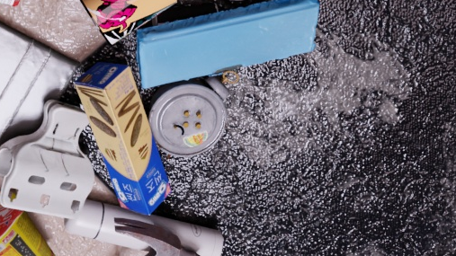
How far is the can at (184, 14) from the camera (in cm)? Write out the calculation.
Edge pixels: (150, 23), (218, 8)
Actual size ≈ 8.8 cm
Size in the image = √((218 − 150)² + (23 − 8)²) = 70 px
Focal length ≈ 830 px
Depth = focal length × actual size / size in the image = 830 × 8.8 / 70 = 104.3 cm
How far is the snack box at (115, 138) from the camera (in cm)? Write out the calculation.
Edge pixels: (95, 63), (151, 213)
Actual size ≈ 20.7 cm
Size in the image = √((151 − 95)² + (213 − 63)²) = 160 px
Depth = focal length × actual size / size in the image = 830 × 20.7 / 160 = 107.4 cm
